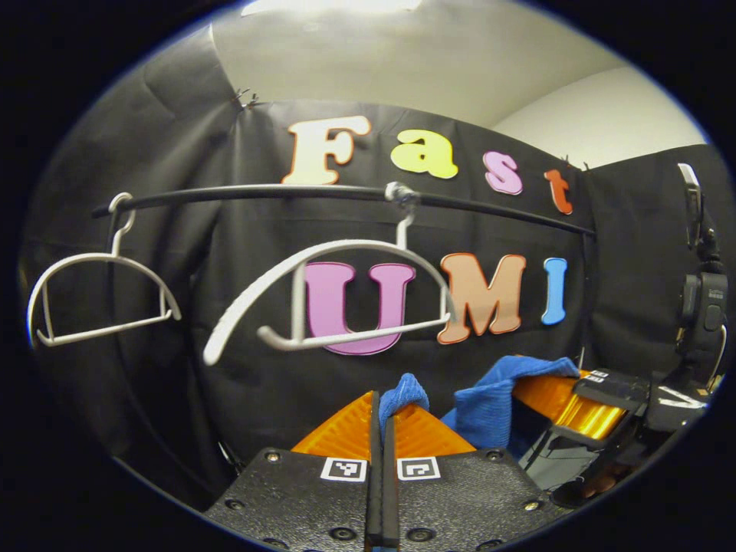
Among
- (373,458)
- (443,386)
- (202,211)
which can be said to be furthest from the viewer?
(443,386)

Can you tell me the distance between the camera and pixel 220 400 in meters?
0.54

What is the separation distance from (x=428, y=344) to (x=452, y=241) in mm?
346

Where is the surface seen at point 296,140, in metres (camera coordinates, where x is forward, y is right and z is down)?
(0.653, -0.237, -0.492)

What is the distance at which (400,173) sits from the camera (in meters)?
0.69

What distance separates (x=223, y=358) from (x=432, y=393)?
62.7cm

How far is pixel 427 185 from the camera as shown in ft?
2.31

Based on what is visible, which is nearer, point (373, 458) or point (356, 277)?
point (373, 458)

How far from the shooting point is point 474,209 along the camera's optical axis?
301 mm

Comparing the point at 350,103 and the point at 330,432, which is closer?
the point at 330,432

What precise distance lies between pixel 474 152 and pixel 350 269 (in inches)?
26.91

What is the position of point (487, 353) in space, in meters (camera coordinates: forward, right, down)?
(0.683, 0.382, 0.281)

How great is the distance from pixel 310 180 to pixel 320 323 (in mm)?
462

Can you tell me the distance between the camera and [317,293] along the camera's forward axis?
0.64 metres

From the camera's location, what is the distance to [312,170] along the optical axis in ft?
2.14

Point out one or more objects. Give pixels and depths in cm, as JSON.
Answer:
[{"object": "black rail", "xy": [344, 191], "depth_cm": 25.6}]

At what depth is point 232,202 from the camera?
0.61 meters

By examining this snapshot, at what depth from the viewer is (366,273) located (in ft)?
2.16
